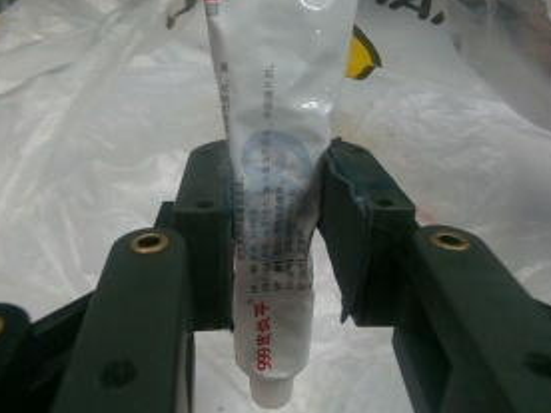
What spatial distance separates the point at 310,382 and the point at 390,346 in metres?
0.049

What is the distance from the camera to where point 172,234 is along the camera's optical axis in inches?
3.02

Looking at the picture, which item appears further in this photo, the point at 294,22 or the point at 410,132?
the point at 410,132

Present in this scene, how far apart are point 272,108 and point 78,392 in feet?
0.200

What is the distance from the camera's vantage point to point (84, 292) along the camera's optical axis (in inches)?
9.04

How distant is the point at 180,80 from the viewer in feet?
1.100

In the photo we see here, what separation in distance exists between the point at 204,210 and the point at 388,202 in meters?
0.034

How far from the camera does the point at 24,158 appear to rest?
0.284 meters

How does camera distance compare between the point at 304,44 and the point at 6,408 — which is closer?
the point at 6,408

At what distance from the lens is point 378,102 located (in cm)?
37.8

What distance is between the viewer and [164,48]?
1.136 ft

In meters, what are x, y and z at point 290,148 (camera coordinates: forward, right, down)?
(0.093, 0.003, -0.012)

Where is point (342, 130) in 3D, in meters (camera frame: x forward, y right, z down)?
(0.346, 0.052, -0.060)

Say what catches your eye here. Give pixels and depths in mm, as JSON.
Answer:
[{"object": "white tube", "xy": [280, 86], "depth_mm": 86}]

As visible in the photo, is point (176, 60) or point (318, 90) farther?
point (176, 60)

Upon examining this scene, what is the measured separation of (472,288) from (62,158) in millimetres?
285

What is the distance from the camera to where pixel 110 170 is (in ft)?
0.927

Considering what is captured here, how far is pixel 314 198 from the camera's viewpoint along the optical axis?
0.100 metres
